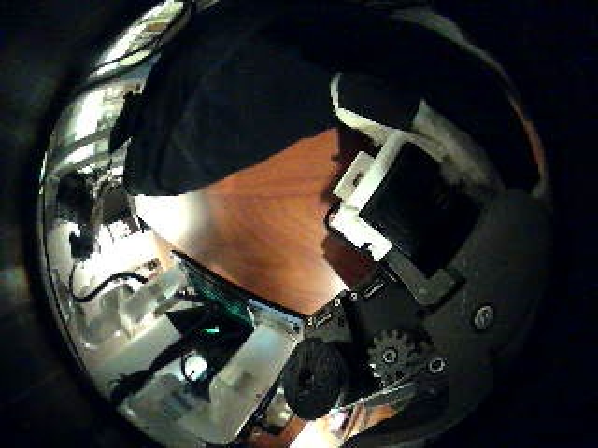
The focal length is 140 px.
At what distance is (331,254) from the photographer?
0.325 feet

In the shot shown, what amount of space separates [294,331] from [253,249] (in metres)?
0.233

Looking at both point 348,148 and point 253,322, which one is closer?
point 348,148

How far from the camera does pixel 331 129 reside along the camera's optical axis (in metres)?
0.072

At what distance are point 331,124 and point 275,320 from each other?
0.330 meters

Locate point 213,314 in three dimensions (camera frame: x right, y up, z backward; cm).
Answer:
(-28.6, -33.6, -39.9)

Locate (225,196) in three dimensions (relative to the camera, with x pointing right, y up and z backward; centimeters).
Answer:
(-6.7, 2.3, -12.8)

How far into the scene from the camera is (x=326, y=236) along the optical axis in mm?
96

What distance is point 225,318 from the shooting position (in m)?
0.409

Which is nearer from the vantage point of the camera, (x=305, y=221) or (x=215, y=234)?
(x=305, y=221)

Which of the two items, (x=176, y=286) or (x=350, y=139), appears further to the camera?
(x=176, y=286)

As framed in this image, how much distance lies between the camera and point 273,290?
14.3cm

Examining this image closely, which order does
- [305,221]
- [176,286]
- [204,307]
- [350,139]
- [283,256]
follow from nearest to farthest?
[350,139]
[305,221]
[283,256]
[176,286]
[204,307]

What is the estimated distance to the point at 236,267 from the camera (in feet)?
0.527

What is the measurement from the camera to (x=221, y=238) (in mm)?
153

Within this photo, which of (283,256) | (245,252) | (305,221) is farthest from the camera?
(245,252)

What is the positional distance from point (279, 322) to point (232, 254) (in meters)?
0.202

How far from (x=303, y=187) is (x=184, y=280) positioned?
0.611m

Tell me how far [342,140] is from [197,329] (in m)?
0.565

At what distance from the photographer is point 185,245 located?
0.222 metres

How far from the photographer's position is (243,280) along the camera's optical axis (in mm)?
163

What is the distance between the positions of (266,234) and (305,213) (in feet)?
0.139

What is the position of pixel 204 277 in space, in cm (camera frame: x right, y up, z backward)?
(-27.8, -17.7, -37.2)
